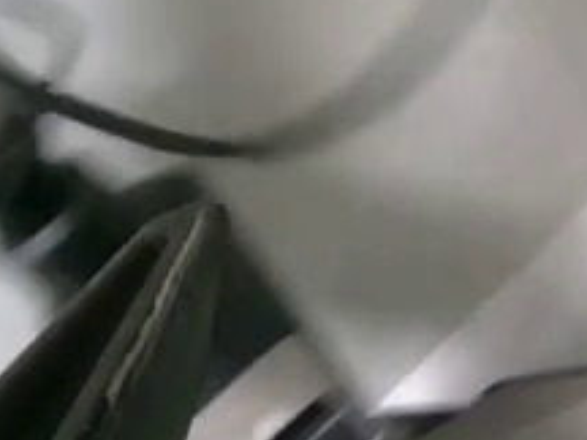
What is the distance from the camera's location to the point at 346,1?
28.15 inches

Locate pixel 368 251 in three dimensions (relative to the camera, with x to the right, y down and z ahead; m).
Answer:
(0.074, 0.030, 0.865)

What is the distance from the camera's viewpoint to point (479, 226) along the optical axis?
2.968ft

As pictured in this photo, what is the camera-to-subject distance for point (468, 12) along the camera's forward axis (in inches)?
29.81

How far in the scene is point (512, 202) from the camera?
0.901 metres

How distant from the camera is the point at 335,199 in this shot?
0.818m

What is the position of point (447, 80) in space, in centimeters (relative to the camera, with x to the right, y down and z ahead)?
(13.8, -12.6, 78.9)

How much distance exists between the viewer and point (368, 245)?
0.861 m

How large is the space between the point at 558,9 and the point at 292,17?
9.99 inches

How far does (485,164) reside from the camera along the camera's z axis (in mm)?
861

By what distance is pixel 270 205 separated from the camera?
0.796m

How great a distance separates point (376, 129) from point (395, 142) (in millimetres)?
27

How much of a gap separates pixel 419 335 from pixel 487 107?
0.276m

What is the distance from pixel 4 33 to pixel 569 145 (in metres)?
0.527

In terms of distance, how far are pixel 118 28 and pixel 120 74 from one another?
0.035 metres

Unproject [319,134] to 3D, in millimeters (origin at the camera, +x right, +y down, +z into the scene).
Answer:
(25, -73, 775)

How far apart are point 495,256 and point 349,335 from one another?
0.585 feet

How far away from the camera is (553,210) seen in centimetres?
93.2
